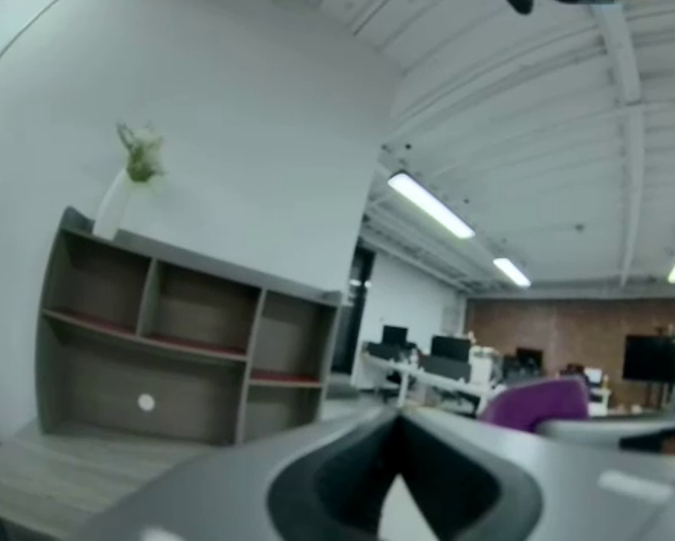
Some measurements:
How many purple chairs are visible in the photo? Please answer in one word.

One

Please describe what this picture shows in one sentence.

The picture shows an office space with a grey shelving unit against a pale wall on the left, and desks with monitors beneath ceiling lights in the background.

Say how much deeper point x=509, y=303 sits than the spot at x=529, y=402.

approximately 4006 millimetres

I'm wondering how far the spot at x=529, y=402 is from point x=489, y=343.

approximately 5467 millimetres

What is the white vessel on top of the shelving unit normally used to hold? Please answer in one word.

Flowers

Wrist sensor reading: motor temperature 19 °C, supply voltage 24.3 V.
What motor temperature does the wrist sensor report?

19 °C

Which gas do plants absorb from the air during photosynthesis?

Carbon dioxide

